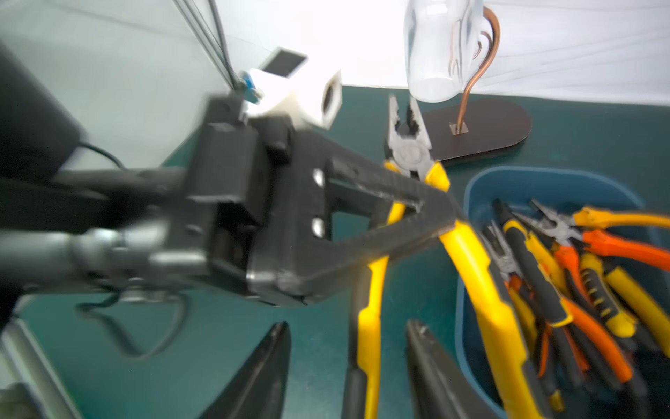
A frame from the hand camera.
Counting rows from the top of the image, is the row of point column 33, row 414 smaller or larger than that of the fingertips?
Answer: larger
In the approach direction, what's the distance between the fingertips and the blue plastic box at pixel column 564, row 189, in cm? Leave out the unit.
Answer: 21.3
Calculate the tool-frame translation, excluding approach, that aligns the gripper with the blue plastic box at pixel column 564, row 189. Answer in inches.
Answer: 10.8 to the right / 1.1 down
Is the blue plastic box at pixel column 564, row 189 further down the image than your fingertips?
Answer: no
